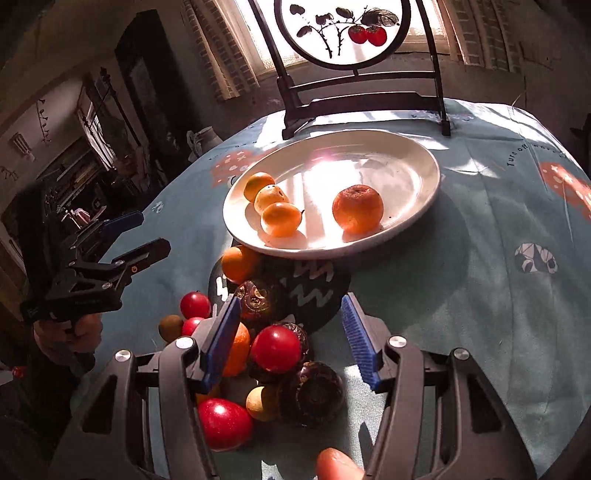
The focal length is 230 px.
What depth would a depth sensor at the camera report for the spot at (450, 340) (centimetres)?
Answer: 11.3 cm
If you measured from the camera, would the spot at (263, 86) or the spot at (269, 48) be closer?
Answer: The spot at (269, 48)
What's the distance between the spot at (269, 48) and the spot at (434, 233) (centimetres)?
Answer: 50.6 cm
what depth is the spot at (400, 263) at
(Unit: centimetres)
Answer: 17.2 cm
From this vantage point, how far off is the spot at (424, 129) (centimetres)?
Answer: 33.3 cm
